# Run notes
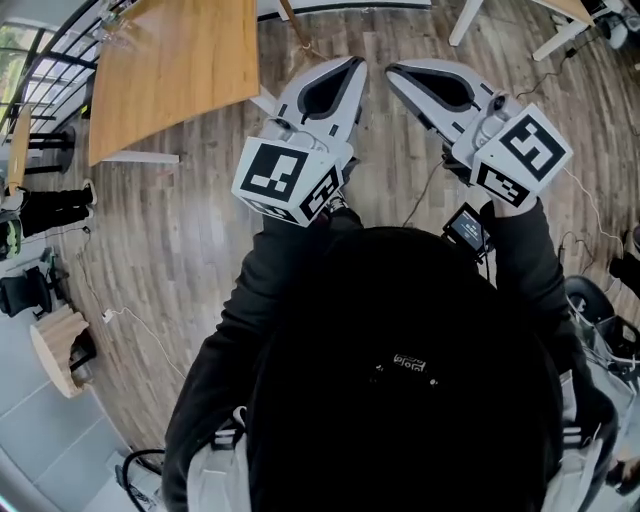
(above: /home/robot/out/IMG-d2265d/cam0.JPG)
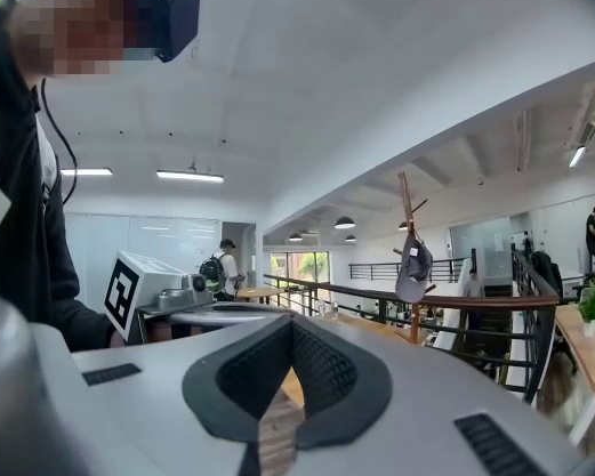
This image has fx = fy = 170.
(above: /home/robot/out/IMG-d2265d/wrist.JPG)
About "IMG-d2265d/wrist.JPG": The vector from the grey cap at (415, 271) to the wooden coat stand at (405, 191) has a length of 0.37 m.
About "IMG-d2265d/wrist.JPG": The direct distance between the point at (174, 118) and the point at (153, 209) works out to 2.09 m.
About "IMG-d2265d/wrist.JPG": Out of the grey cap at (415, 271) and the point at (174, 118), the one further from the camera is the point at (174, 118).
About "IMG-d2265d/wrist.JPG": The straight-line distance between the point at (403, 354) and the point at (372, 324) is 1.54 m.
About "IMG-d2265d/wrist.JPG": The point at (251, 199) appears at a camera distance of 4.22 m.
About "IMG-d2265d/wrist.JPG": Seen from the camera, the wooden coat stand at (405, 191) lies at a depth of 0.72 m.
